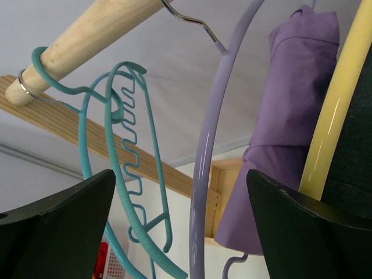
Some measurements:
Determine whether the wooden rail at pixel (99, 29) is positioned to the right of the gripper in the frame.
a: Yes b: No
b

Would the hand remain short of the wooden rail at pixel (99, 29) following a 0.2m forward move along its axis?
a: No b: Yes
a

